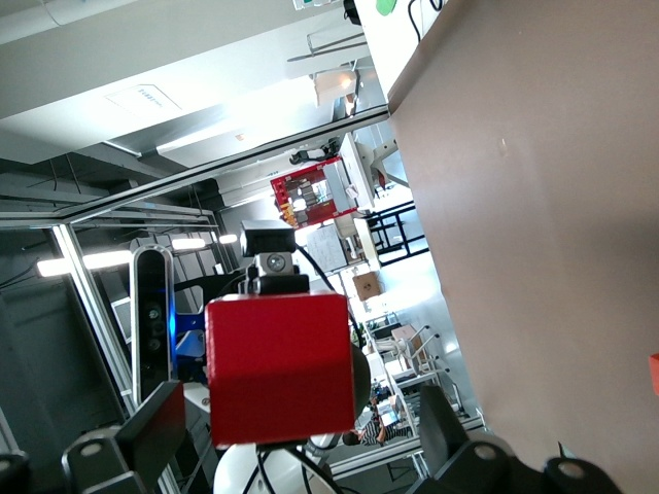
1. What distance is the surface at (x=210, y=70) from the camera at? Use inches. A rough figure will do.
About 108 inches
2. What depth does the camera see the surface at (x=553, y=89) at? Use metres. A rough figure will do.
About 0.52 metres
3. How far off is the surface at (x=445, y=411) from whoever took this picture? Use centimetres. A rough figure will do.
About 13 centimetres
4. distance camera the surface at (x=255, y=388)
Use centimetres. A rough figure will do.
About 17 centimetres
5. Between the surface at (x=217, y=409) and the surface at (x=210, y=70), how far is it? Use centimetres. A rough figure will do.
About 298 centimetres
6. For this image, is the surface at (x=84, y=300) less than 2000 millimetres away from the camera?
Yes
